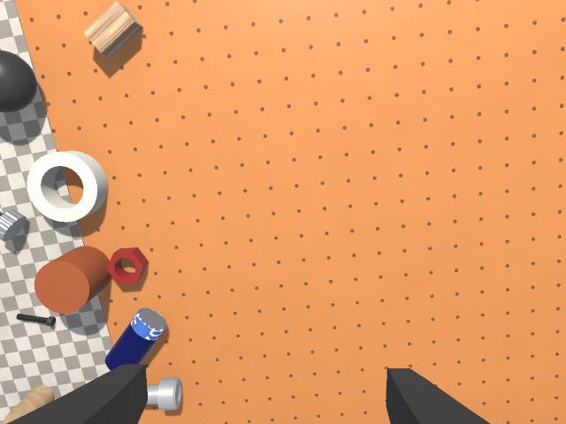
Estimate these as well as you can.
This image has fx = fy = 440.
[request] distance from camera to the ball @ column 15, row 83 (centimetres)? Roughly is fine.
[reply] roughly 30 centimetres
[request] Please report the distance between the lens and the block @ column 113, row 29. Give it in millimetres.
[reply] roughly 306 millimetres
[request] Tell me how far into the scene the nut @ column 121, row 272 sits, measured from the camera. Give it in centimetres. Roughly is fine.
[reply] roughly 35 centimetres
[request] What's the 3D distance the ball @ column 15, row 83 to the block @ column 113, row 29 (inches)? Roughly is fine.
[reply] roughly 3 inches
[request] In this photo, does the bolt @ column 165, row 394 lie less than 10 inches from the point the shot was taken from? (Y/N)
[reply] N
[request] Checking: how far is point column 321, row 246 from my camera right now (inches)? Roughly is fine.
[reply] roughly 14 inches
